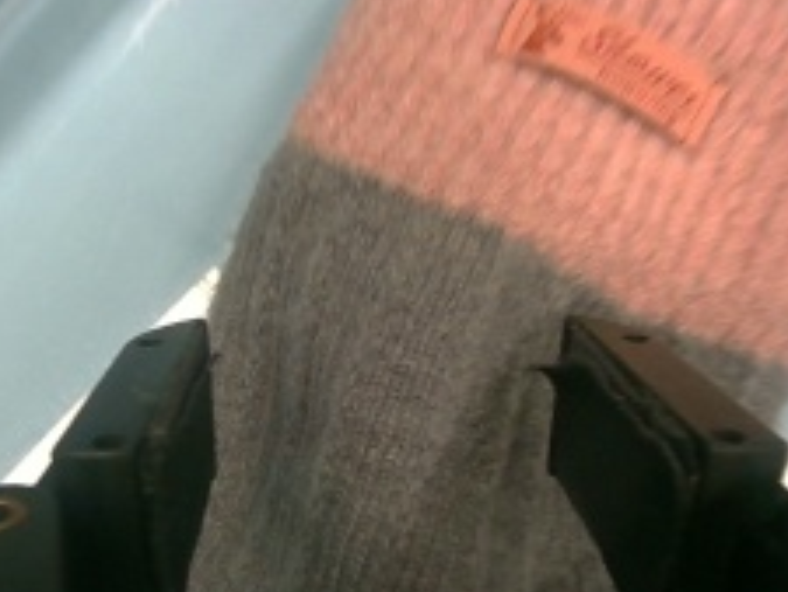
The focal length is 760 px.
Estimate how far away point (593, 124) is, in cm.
12.5
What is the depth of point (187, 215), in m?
0.150
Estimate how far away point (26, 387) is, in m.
0.148
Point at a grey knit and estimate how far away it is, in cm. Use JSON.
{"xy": [383, 551], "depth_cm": 12.5}
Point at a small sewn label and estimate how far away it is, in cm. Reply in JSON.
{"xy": [618, 61], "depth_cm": 12.3}
